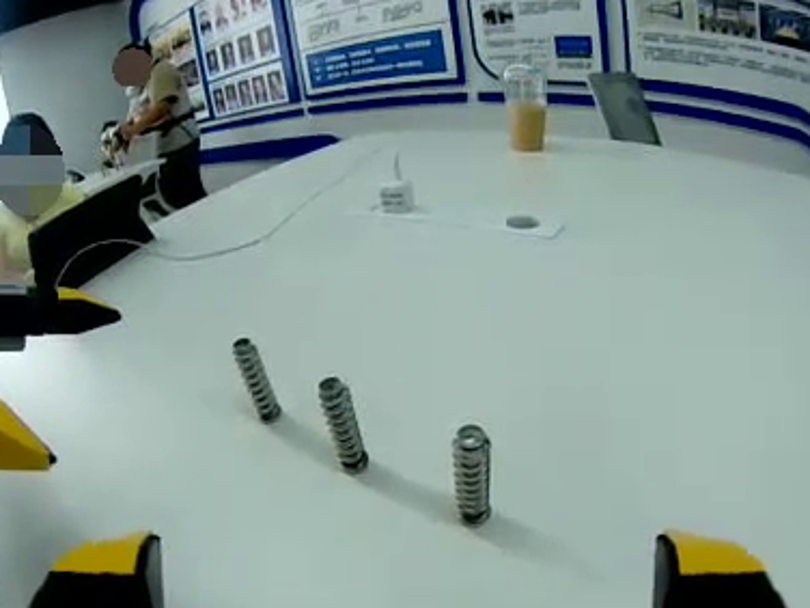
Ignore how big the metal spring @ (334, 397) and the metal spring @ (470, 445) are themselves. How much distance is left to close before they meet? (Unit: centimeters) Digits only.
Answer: 6.1
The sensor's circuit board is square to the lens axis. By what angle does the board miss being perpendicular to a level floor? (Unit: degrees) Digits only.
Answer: 30
